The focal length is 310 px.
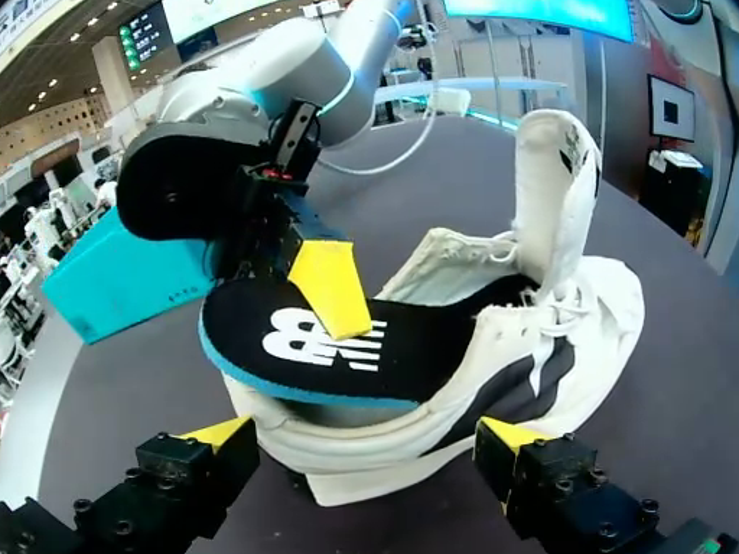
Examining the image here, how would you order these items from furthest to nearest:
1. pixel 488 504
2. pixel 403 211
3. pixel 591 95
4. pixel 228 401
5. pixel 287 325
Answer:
pixel 591 95 → pixel 403 211 → pixel 228 401 → pixel 488 504 → pixel 287 325

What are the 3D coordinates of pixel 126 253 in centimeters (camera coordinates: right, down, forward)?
(-29.9, -3.8, 28.9)

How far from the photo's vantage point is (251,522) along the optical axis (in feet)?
0.470

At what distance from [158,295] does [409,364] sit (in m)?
0.371

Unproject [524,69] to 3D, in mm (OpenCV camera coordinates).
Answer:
(1795, -2488, 2636)

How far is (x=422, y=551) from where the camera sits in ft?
0.387

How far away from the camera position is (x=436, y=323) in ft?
0.448

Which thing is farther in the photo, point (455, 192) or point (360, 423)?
point (455, 192)

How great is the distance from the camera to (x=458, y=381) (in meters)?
0.104

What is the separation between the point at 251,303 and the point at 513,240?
0.132 meters

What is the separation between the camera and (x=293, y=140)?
14.6 centimetres

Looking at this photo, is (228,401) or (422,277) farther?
(228,401)

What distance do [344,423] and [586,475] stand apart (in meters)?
0.091

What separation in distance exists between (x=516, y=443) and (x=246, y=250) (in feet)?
0.515

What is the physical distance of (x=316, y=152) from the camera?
0.158m

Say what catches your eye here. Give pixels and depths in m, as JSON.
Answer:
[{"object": "shoe", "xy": [516, 313], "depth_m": 0.111}, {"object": "insole", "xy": [305, 346], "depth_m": 0.104}]

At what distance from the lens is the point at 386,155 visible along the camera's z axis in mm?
630

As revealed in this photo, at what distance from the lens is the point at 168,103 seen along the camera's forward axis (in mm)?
199
